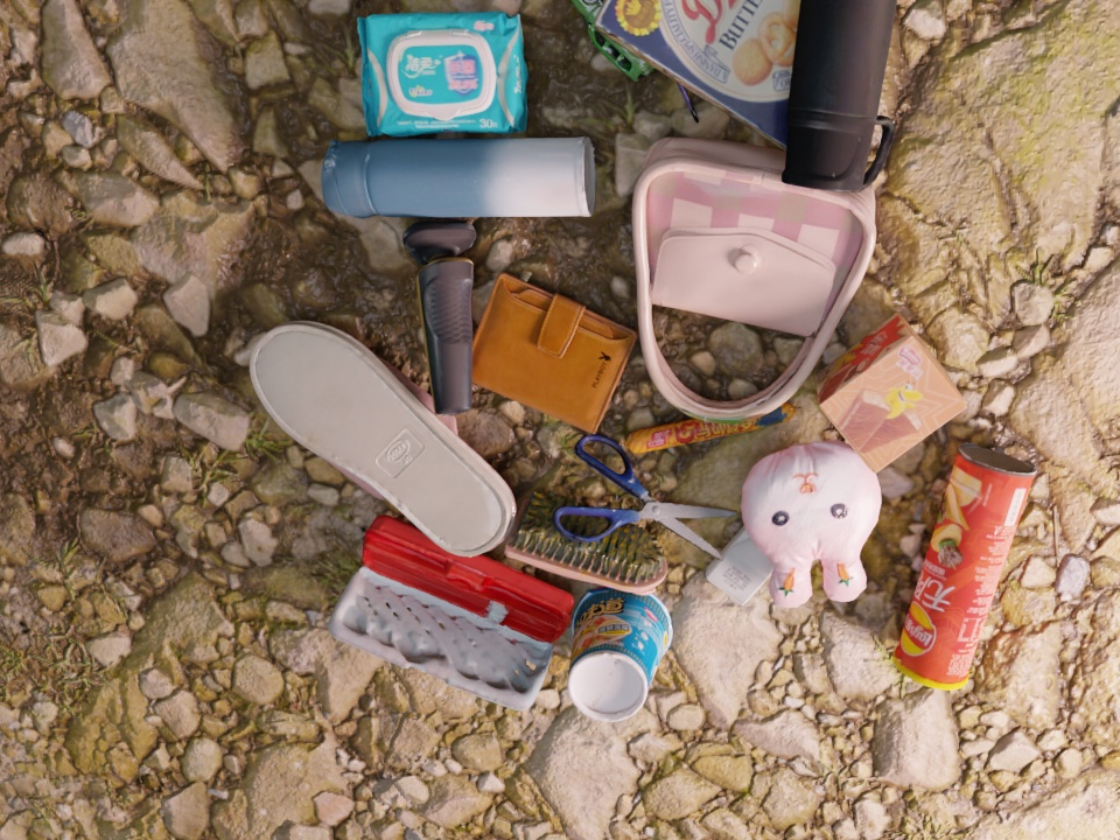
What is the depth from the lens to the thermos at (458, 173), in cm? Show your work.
Opposite edges: (322, 178), (594, 178)
Real span parallel to the image plane ~ 22.2 cm
Span in the image = 594 - 322 = 272 px
Focal length ~ 1070 px
Depth = focal length * real span / span in the image = 1070 * 22.2 / 272 = 87.3 cm
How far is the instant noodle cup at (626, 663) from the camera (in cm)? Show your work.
Opposite edges: (616, 590), (616, 721)
Real span parallel to the image plane ~ 12.0 cm
Span in the image = 721 - 590 = 131 px
Depth = focal length * real span / span in the image = 1070 * 12.0 / 131 = 98.0 cm
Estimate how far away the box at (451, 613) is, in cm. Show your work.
Opposite edges: (350, 579), (550, 662)
Real span parallel to the image plane ~ 19.6 cm
Span in the image = sqrt((550 - 350)**2 + (662 - 579)**2) = 217 px
Depth = focal length * real span / span in the image = 1070 * 19.6 / 217 = 96.6 cm
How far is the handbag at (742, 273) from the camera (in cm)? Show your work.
Opposite edges: (739, 143), (739, 419)
Real span parallel to the image plane ~ 22.9 cm
Span in the image = 419 - 143 = 276 px
Depth = focal length * real span / span in the image = 1070 * 22.9 / 276 = 88.8 cm
